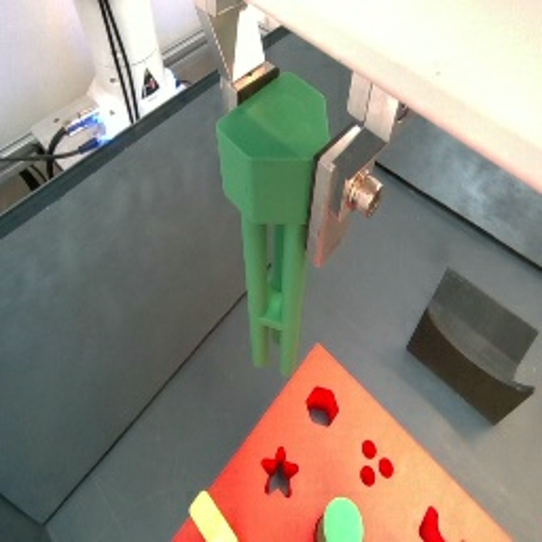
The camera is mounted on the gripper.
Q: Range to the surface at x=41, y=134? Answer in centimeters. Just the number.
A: 67.2
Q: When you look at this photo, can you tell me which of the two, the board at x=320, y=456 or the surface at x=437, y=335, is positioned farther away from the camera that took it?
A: surface at x=437, y=335
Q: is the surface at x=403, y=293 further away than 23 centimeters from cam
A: Yes.
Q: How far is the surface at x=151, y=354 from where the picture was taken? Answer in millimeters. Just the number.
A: 414
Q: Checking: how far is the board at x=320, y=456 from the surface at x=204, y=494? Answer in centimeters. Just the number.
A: 14.7
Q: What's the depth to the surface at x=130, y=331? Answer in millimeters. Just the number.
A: 400
